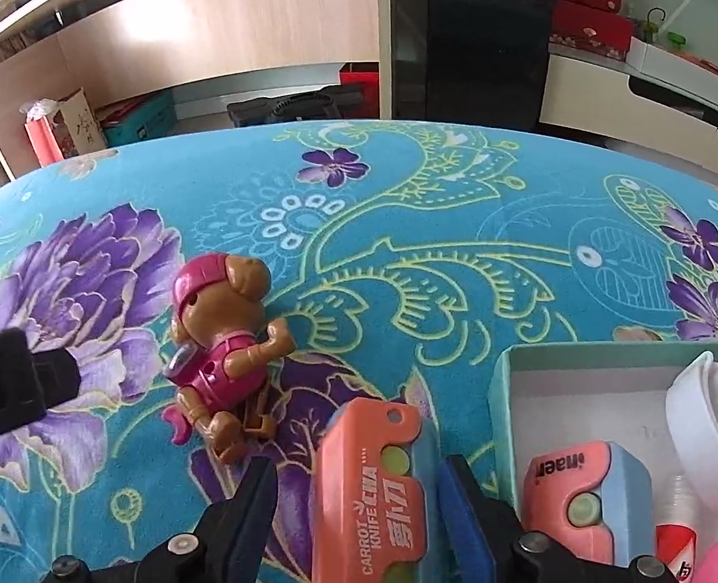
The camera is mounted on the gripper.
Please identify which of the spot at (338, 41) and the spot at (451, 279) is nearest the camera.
spot at (451, 279)

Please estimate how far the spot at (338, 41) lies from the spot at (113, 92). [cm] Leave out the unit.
85.2

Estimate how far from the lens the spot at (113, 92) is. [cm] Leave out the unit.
121.6

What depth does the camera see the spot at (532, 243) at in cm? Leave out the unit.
19.7

